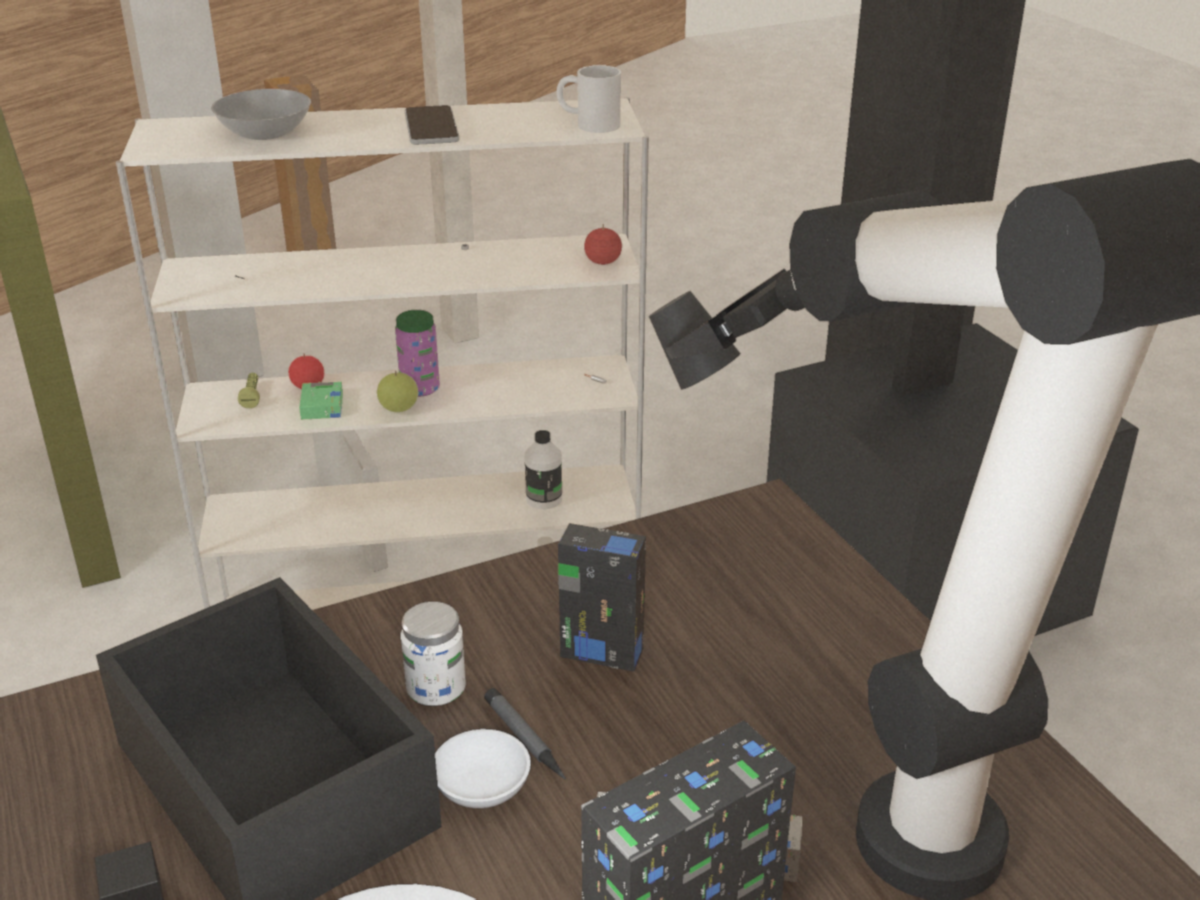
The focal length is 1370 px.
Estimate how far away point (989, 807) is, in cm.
129.1
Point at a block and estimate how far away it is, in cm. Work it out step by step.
Location: (129, 874)
Endpoints: (97, 880), (157, 870)
Size in pixels = √((157 − 97)² + (880 − 870)²) = 61 px
Physical size ≈ 5.1 cm
Depth = focal length × physical size / size in pixels = 1370 × 5.1 / 61 = 114.5 cm
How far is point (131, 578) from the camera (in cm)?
282.9
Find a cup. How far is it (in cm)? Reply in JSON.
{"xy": [678, 327], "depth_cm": 151.9}
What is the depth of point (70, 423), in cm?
261.1
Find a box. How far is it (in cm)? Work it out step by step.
Location: (601, 596)
Endpoints: (559, 596), (644, 598)
Size in pixels = √((644 − 559)² + (598 − 596)²) = 85 px
Physical size ≈ 9.3 cm
Depth = focal length × physical size / size in pixels = 1370 × 9.3 / 85 = 149.9 cm
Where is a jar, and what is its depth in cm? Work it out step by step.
Location: (433, 653)
Endpoints: (429, 602), (436, 704)
Size in pixels = √((436 − 429)² + (704 − 602)²) = 102 px
Physical size ≈ 10.8 cm
Depth = focal length × physical size / size in pixels = 1370 × 10.8 / 102 = 145.1 cm
